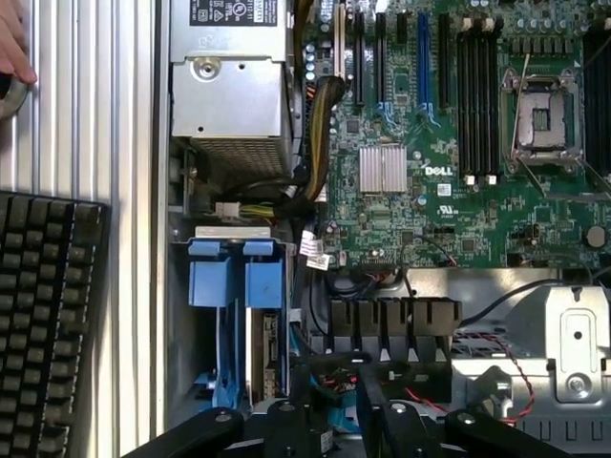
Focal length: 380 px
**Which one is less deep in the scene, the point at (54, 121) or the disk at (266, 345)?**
I'd say the disk at (266, 345).

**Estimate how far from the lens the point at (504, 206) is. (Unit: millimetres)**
It's roughly 354 millimetres from the lens.

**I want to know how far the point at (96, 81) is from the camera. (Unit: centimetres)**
Around 38.0 centimetres.

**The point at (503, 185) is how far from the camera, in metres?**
Somewhere near 0.354 metres.

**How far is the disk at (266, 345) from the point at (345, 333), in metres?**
approx 0.076 metres

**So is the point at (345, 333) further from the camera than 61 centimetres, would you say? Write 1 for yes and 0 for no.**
0

